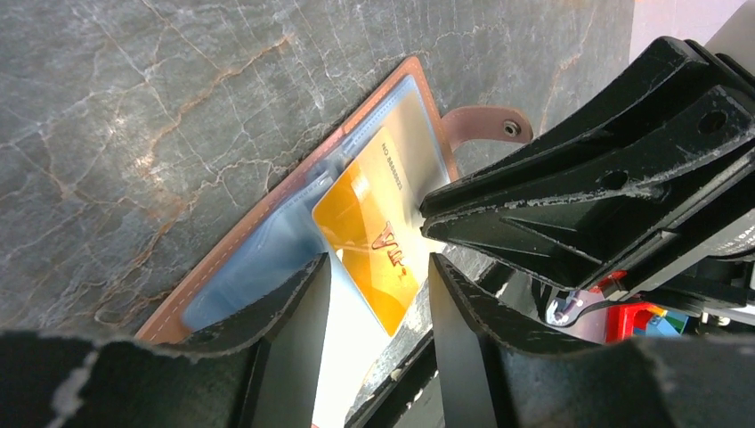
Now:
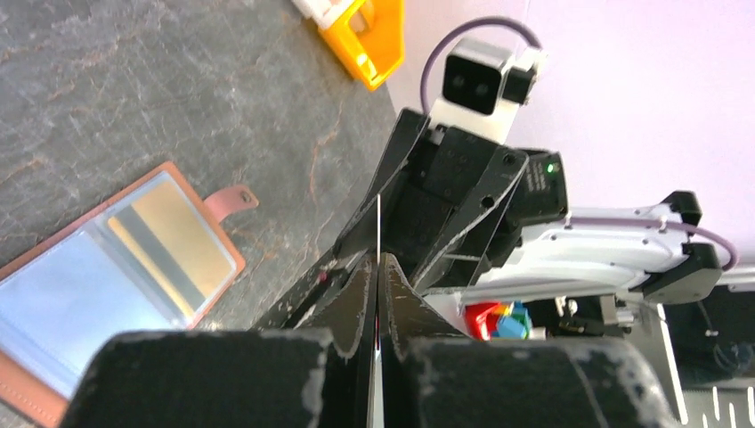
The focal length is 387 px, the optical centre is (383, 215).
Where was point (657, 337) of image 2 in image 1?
out of view
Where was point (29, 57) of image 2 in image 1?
out of view
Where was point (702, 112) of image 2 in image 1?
out of view
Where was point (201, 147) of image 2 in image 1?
[459, 51]
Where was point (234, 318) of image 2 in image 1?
hidden
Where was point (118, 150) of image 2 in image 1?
[376, 38]
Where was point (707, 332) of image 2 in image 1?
out of view
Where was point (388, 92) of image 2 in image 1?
[634, 4]
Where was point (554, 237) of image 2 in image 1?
out of view
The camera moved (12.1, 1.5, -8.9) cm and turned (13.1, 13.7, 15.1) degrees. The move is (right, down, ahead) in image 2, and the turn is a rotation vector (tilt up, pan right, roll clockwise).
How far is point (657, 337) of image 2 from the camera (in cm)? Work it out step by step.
In image 1: out of view, so can't triangulate
Depth ~ 90.4 cm
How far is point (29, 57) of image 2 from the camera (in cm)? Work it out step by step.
In image 1: out of view, so can't triangulate
Depth ~ 22.0 cm
